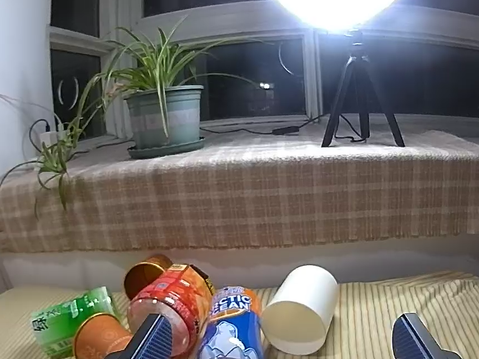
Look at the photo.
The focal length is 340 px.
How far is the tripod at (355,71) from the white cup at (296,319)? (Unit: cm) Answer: Around 38.7 cm
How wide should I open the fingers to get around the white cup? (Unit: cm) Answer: Around 6.7 cm
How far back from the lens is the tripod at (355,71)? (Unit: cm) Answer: Around 49.4 cm
